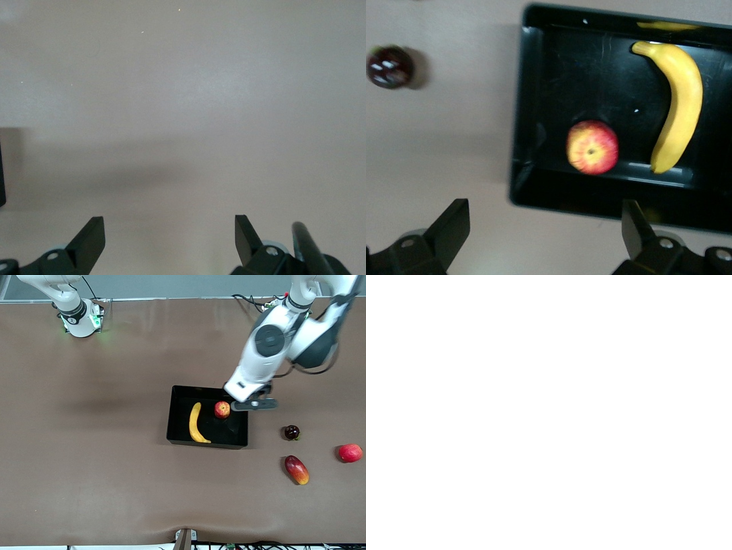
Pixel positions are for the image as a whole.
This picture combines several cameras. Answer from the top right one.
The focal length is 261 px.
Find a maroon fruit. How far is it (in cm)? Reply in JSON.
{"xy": [389, 67], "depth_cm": 34.8}
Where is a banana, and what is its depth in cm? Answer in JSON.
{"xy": [681, 107], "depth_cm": 33.6}
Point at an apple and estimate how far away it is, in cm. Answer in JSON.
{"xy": [593, 147], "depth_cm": 33.8}
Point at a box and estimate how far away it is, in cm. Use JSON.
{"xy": [567, 67], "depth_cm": 37.7}
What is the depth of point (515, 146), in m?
0.32
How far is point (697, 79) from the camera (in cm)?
32.7
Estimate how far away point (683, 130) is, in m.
0.34
